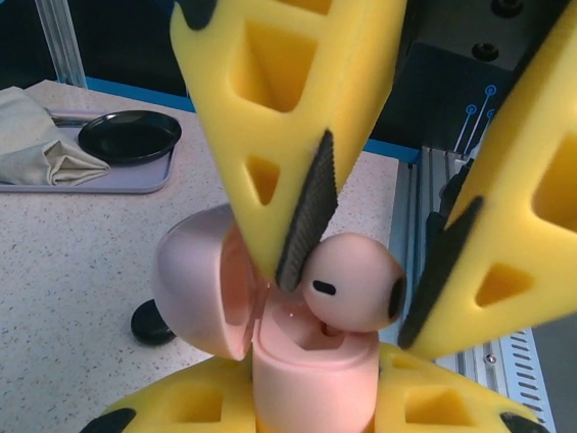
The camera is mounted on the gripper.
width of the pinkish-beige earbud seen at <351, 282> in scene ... 16mm
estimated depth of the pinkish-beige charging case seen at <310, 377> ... 53mm
